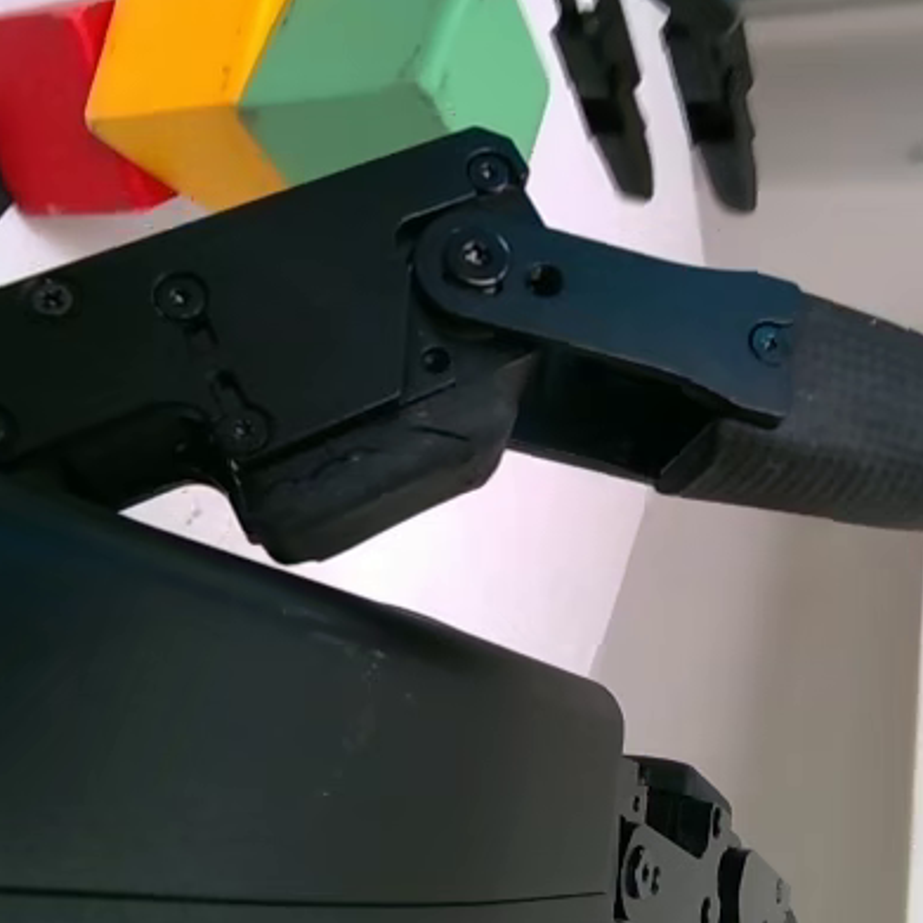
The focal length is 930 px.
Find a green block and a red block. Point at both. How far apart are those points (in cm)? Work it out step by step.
Green block: at (402, 43), depth ≈ 19.3 cm
Red block: at (24, 64), depth ≈ 22.3 cm
Offset in the image plane ≈ 9.7 cm
Depth offset = 22.3 - 19.3 = 3.0 cm
Distance = √(offset in the image plane² + depth offset²) = √(9.7² + 3.0²) = 10.2 cm
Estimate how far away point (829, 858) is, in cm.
66.2
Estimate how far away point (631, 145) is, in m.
0.43
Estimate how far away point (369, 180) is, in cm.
8.8
